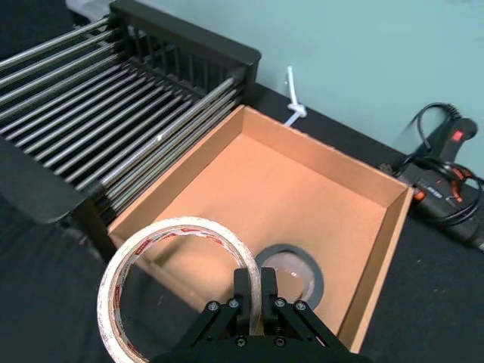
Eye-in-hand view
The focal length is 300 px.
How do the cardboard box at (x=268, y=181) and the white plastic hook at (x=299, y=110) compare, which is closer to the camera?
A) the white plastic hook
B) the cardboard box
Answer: B
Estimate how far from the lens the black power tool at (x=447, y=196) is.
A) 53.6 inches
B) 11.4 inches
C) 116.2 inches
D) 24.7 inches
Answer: B
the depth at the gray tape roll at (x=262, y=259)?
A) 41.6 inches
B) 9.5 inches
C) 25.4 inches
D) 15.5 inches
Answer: B
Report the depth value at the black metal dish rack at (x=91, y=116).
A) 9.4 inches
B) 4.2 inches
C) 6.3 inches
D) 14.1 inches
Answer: D
